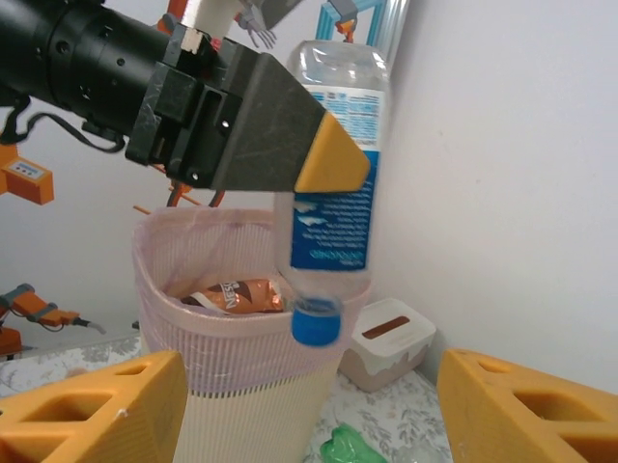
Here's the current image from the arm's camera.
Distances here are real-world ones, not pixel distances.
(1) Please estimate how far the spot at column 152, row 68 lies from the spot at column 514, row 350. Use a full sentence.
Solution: Between the spot at column 152, row 68 and the spot at column 514, row 350, the distance is 0.680 metres.
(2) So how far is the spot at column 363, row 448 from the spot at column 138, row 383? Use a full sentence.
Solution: The vector from the spot at column 363, row 448 to the spot at column 138, row 383 has a length of 0.517 metres.
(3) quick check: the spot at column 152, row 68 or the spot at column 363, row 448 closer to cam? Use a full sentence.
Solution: Of the spot at column 152, row 68 and the spot at column 363, row 448, the camera is closer to the spot at column 152, row 68.
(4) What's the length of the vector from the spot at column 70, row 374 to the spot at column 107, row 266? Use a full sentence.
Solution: The estimated distance from the spot at column 107, row 266 to the spot at column 70, row 374 is 0.188 metres.
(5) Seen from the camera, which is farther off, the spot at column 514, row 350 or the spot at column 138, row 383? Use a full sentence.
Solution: From the camera's viewpoint, the farther of the spot at column 514, row 350 and the spot at column 138, row 383 is the spot at column 514, row 350.
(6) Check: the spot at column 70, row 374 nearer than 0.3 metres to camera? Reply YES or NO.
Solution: NO.
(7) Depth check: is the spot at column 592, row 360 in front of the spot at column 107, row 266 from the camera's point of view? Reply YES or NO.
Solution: YES.
